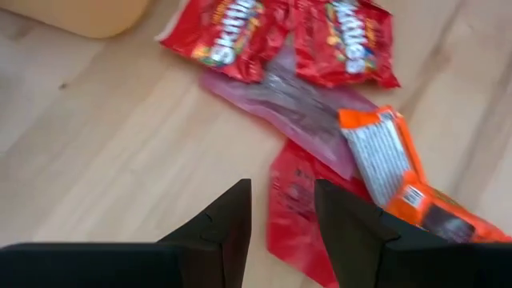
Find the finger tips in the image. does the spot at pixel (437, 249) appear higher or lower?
The spot at pixel (437, 249) is lower in the image.

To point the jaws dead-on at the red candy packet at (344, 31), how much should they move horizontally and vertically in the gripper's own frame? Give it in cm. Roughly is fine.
Move 4 cm to the right and 7 cm up.

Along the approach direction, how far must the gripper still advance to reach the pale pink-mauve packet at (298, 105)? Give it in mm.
Estimated 65 mm.

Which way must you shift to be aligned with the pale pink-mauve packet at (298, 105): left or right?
It's right for the pale pink-mauve packet at (298, 105).

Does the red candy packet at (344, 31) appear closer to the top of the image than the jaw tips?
Yes.

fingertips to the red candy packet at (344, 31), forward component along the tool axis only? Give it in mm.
Roughly 84 mm ahead of the tips.

